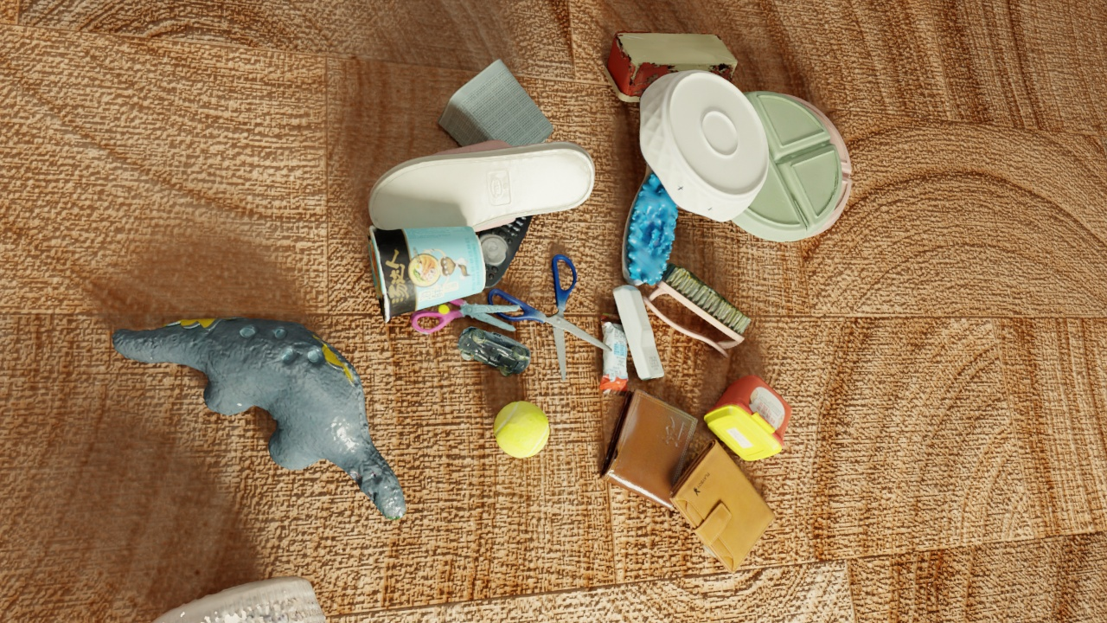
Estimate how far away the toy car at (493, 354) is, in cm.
95.7
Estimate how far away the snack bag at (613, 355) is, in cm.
101.0
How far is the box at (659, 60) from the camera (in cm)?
109.6
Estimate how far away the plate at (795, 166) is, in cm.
112.5
